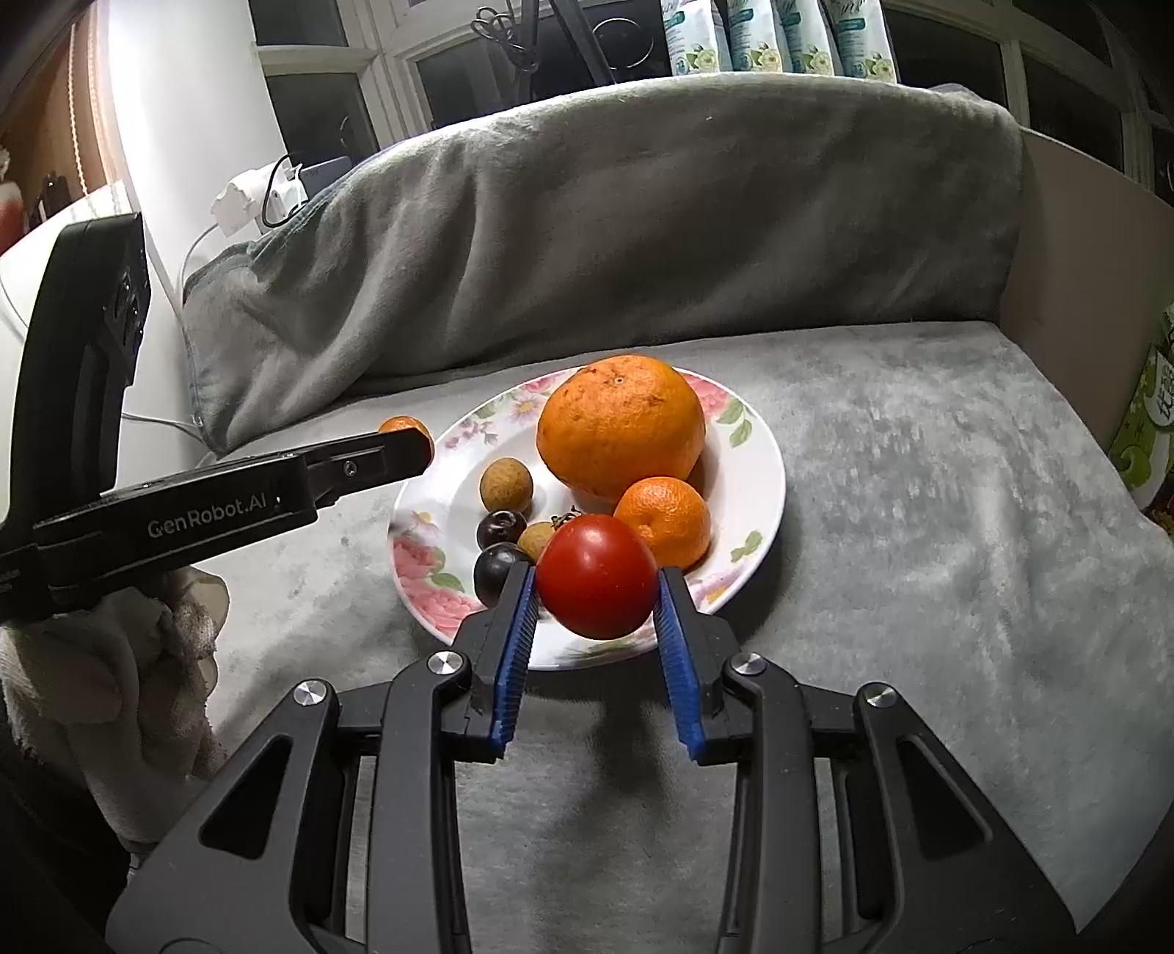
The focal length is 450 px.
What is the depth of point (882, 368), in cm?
24.5
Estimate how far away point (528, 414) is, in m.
0.256
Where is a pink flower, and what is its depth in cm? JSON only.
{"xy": [719, 392], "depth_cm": 21.8}
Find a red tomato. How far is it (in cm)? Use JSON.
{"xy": [596, 584], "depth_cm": 10.3}
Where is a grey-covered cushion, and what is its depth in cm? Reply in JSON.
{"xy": [963, 551], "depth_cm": 14.2}
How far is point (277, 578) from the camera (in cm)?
23.2
